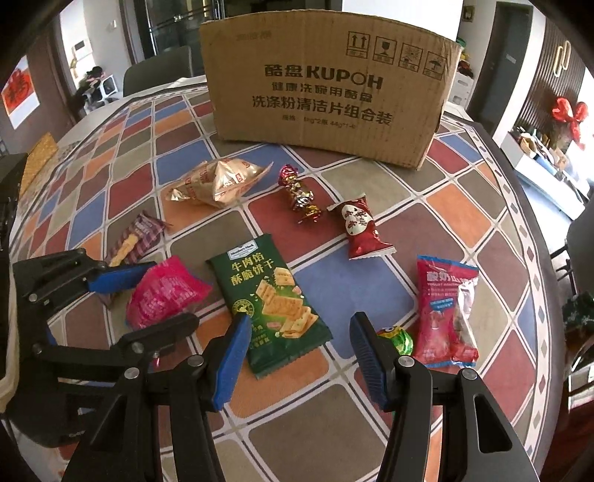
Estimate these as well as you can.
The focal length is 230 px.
Depth comparison of the red yogurt-hawthorn packet at pixel (442, 308) and the open cardboard box at pixel (327, 93): the farther is the open cardboard box.
The estimated distance from the spot at pixel (289, 89) to the green cracker packet at pixel (271, 304) is 18.3 centimeters.
In camera coordinates, the red-and-white packet at pixel (360, 226) has a depth of 15.4 centimeters.
The red yogurt-hawthorn packet at pixel (442, 308) lies at a distance from the gold packet at pixel (223, 182) of about 17.4 centimeters.
The estimated depth of the gold packet at pixel (223, 182) from the camera is 15.5 centimeters.
Between the open cardboard box at pixel (327, 93) and the red-and-white packet at pixel (360, 226), the distance is 12.5 centimeters.
